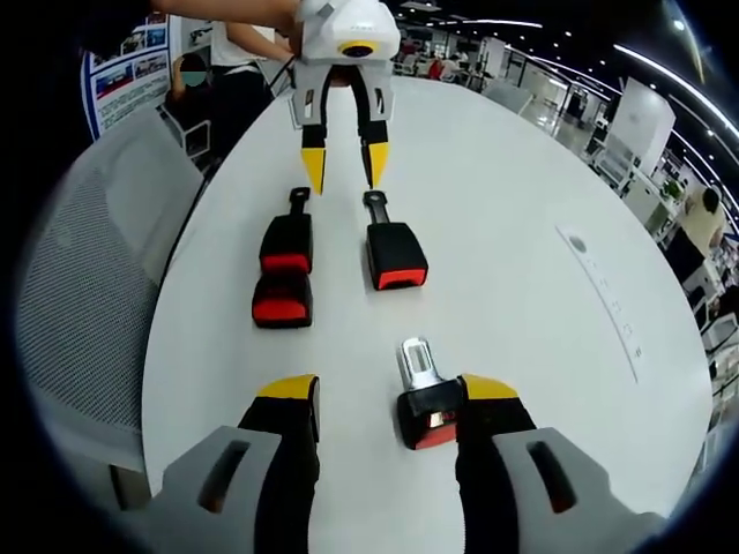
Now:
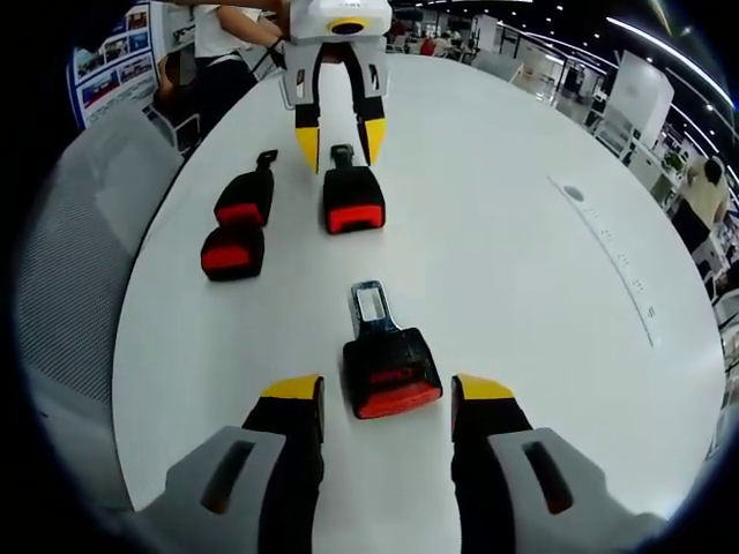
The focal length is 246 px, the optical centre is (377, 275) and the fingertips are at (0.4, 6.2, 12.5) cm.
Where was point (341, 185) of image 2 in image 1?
[386, 243]
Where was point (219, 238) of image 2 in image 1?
[271, 290]
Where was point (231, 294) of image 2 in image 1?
[282, 342]
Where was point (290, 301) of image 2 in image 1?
[343, 353]
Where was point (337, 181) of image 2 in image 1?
[383, 238]
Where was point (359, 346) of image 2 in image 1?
[412, 396]
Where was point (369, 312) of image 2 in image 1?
[417, 365]
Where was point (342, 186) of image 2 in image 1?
[388, 244]
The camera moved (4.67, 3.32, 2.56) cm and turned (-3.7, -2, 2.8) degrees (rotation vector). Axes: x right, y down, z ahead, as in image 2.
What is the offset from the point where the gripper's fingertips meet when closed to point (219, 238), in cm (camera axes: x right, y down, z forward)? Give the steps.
Same point in image 1: (271, 290)
Lens distortion: too large to triangulate
Depth by eye ~ 16.6 cm
Right of the camera ~ -12.6 cm
Down from the camera ~ -3.0 cm
From the fingertips = (right, down, depth) - fingertips = (-12.6, -3.0, 16.6) - (0.4, 6.2, 12.5) = (-13.0, -9.2, 4.1) cm
Between the fingers? no
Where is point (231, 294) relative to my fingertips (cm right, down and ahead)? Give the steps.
Same point in image 1: (282, 342)
Lens distortion: too large to triangulate
Depth by eye ~ 17.3 cm
Right of the camera ~ -11.8 cm
Down from the camera ~ 1.6 cm
From the fingertips = (right, down, depth) - fingertips = (-11.8, 1.6, 17.3) - (0.4, 6.2, 12.5) = (-12.2, -4.6, 4.8) cm
Between the fingers? no
